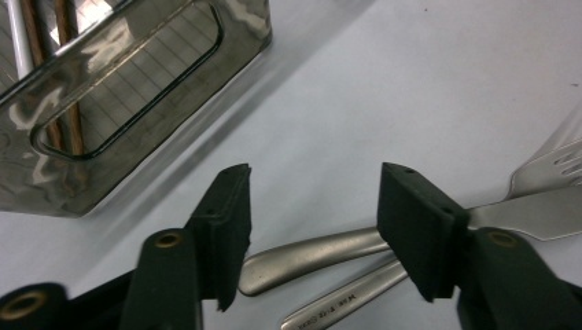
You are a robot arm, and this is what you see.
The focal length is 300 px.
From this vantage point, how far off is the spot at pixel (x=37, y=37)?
Approx. 17.6 cm
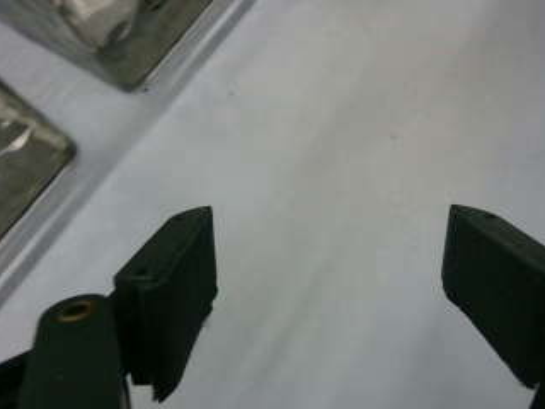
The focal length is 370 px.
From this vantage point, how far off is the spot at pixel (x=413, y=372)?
Approx. 16.8 cm
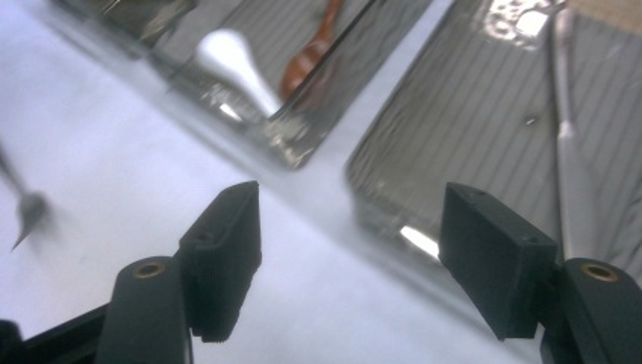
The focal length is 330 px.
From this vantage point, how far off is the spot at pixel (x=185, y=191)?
Approx. 25.0 cm
